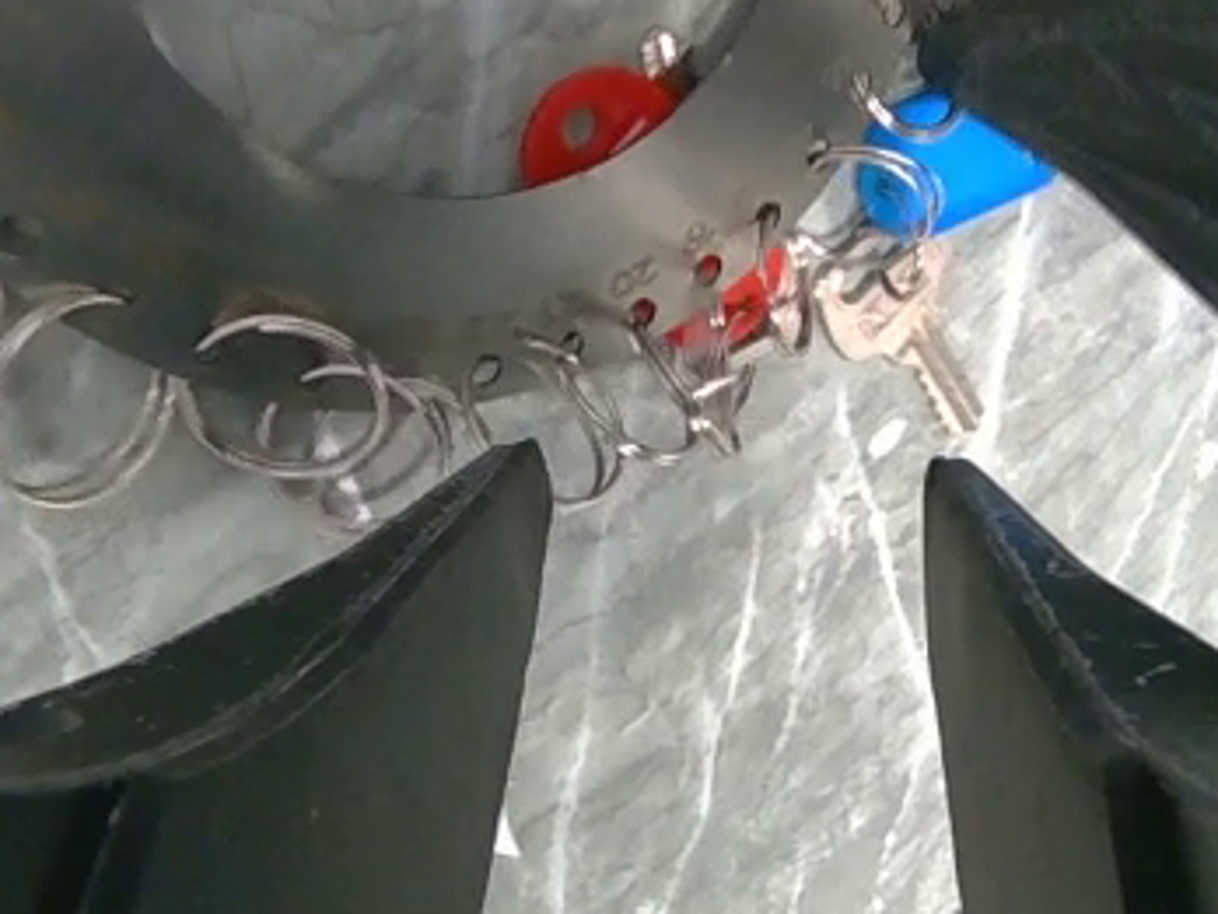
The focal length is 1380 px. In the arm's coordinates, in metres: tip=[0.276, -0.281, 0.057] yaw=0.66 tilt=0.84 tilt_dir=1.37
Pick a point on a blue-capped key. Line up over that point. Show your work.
Blue-capped key: at (985, 173)
Where the gripper would land: (527, 355)
Gap right in the picture ≈ 0.080 m
Gap up in the picture ≈ 0.012 m
Picture right, in the arm's axes = (cos(yaw), sin(yaw)) = (cos(0.66), sin(0.66)) = (0.790, 0.613)
Picture up, in the arm's axes = (-sin(yaw), cos(yaw)) = (-0.613, 0.790)
Move = gap right × picture right + gap up × picture up = 0.080 × (0.790, 0.613) + 0.012 × (-0.613, 0.790) = (0.056, 0.059) m
Target = tip + move = (0.276, -0.281) + (0.056, 0.059) = (0.332, -0.222) m
Length of the move = √(0.056² + 0.059²) = 0.081 m
Lined up already (within 0.02 m)? 0.081 ≥ 0.02, so no
